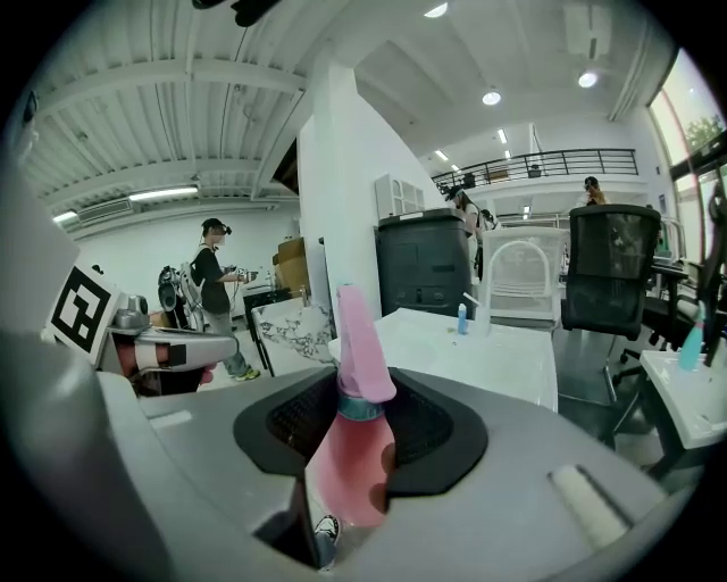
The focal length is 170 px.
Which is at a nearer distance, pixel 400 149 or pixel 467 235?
pixel 467 235

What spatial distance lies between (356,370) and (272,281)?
7.821 feet

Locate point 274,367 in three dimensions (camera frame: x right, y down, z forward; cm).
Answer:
(-56.8, 51.8, 95.7)

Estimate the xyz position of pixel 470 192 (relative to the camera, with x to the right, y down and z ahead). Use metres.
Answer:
(3.474, -3.041, 4.640)

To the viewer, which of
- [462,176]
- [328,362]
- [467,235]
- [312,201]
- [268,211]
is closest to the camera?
[467,235]

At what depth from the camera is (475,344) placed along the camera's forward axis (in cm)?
52.3

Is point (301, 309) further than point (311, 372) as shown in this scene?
Yes

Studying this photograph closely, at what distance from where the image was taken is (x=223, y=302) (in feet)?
4.550

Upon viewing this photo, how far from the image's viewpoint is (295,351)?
1.047 metres

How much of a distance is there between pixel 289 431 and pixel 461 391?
8.4 cm

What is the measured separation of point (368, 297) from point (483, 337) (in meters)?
0.653

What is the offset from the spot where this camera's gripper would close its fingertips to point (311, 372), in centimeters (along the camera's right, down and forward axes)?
(-2.5, 0.0, -1.0)

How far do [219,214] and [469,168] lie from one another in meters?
7.220

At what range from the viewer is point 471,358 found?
45.8 cm

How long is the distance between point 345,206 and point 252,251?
3.594 meters

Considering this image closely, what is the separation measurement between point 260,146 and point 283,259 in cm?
187.9

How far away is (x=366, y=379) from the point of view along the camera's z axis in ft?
0.247

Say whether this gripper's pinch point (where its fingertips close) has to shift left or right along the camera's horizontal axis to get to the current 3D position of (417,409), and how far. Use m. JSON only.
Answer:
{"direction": "right", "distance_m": 0.033}

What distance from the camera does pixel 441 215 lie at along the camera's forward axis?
79.8cm

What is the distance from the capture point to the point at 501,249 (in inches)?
18.38

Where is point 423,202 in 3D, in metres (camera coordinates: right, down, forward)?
(1.019, -1.434, 2.696)

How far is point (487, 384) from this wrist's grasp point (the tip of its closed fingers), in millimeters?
446

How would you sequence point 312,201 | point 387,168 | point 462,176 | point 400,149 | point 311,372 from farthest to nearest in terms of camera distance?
1. point 462,176
2. point 400,149
3. point 387,168
4. point 312,201
5. point 311,372

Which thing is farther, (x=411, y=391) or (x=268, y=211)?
(x=268, y=211)

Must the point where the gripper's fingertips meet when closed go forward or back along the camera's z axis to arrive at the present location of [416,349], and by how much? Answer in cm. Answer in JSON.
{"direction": "forward", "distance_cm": 45.5}

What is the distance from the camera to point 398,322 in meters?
0.797

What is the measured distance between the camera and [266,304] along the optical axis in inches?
65.14
